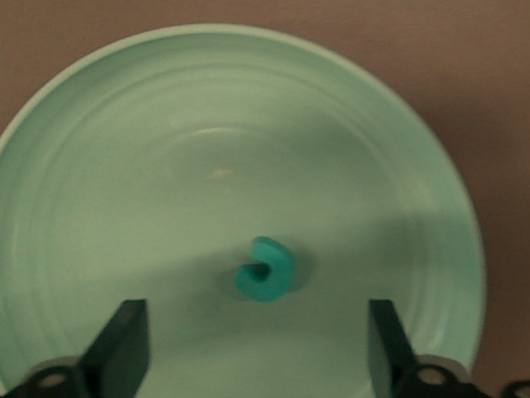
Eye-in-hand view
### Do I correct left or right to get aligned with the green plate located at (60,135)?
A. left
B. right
A. left

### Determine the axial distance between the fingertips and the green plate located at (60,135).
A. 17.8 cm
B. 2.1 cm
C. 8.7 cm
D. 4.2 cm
D. 4.2 cm

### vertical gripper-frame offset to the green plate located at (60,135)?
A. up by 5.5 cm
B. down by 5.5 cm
A. up by 5.5 cm

